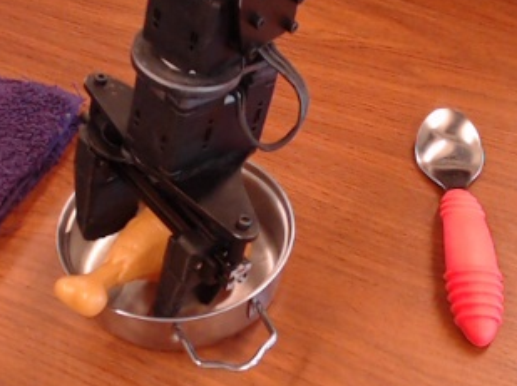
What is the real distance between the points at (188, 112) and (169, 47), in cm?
2.4
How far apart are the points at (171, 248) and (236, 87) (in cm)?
6.4
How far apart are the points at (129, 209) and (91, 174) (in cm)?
3.8
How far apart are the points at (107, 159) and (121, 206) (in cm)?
3.3
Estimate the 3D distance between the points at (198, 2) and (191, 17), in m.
0.007
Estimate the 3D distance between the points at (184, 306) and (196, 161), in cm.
5.7
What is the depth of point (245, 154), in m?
0.39
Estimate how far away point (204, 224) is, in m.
0.37
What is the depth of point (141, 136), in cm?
37.3
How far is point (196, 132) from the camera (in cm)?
36.3
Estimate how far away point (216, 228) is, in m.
0.37
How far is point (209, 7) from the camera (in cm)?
32.4
